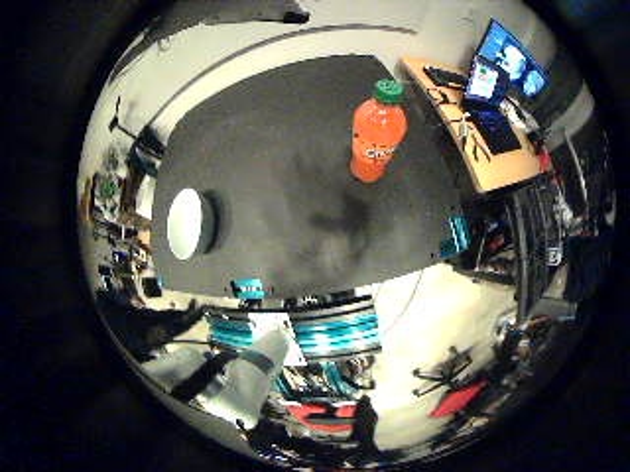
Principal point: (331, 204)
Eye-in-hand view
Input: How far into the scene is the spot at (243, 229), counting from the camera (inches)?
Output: 12.4in
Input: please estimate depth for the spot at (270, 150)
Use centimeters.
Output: 37.3cm
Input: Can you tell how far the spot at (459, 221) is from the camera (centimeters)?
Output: 31.0cm
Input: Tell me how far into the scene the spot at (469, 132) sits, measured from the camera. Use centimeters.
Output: 39.7cm
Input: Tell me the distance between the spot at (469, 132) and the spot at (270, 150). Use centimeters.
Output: 65.4cm
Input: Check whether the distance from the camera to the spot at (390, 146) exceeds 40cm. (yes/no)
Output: no
